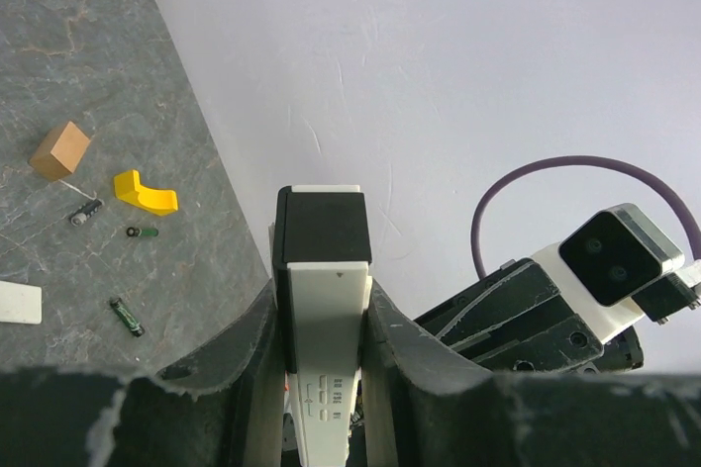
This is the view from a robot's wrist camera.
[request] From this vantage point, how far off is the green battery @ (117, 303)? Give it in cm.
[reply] 39.5 centimeters
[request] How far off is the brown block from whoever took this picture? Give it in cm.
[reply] 36.1 centimeters
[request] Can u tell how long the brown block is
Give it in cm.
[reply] 5.3 centimeters
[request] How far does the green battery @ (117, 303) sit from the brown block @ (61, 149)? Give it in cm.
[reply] 14.4 centimeters
